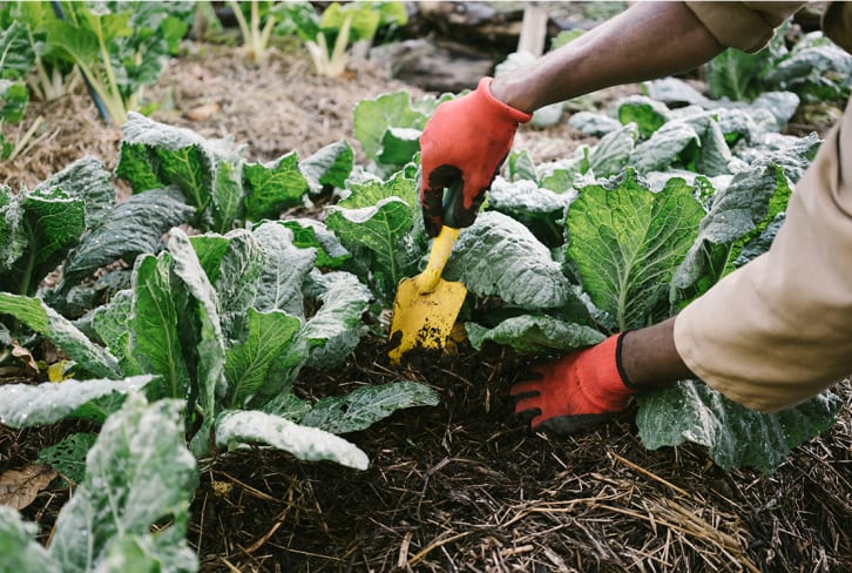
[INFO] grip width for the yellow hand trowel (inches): 2.9
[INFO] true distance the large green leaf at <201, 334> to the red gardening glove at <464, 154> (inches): 13.3
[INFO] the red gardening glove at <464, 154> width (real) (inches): 3.6
